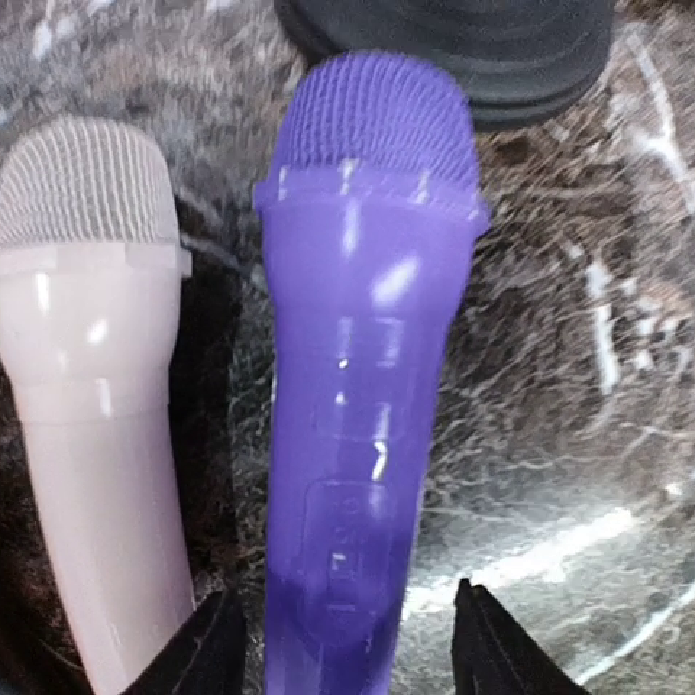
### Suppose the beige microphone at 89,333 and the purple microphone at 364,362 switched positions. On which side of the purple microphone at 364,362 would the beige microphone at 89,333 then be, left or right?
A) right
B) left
A)

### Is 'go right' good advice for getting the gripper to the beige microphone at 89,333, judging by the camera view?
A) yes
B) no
B)

